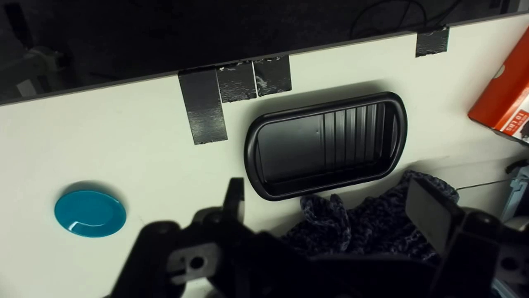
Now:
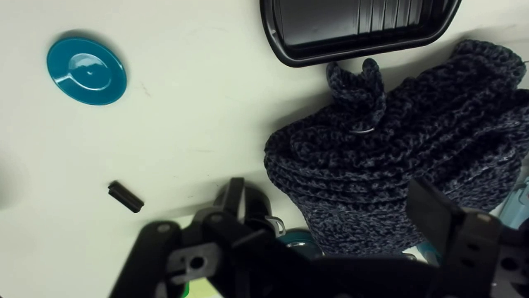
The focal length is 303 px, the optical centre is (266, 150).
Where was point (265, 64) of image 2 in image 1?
[248, 195]
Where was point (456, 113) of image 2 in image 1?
[408, 239]
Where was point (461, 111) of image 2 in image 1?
[411, 238]
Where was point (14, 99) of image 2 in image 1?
[18, 237]
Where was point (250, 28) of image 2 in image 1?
[235, 171]
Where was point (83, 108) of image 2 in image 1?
[83, 239]
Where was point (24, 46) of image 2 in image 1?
[34, 196]
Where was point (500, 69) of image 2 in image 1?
hidden
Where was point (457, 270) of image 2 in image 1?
on the gripper
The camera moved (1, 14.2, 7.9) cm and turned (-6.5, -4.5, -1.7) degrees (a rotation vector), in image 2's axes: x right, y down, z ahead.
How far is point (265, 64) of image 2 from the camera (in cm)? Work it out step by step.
Same point in image 1: (248, 195)
Lens distortion: small
Corrected for the turn = (248, 195) rotated by (6.5, 4.5, 1.7) degrees = (271, 160)
Shift in y = 160 - 64 = 96 px
Pixels from centre = 160 - 150 = 10 px
Depth = (focal length · move down - pixels from centre · move ahead) / shift = (303 · 14.2 - 10 · 7.9) / 96 = (4302.6 - 79) / 96 = 4223.6 / 96 = 44.0 cm
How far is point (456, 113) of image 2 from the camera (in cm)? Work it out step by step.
Same point in image 1: (408, 239)
Lens distortion: small
Corrected for the turn = (408, 239) rotated by (6.5, 4.5, 1.7) degrees = (431, 210)
Shift in y = 210 - 113 = 97 px
Pixels from centre = 210 - 150 = 60 px
Depth = (focal length · move down - pixels from centre · move ahead) / shift = (303 · 14.2 - 60 · 7.9) / 97 = (4302.6 - 474) / 97 = 3828.6 / 97 = 39.5 cm
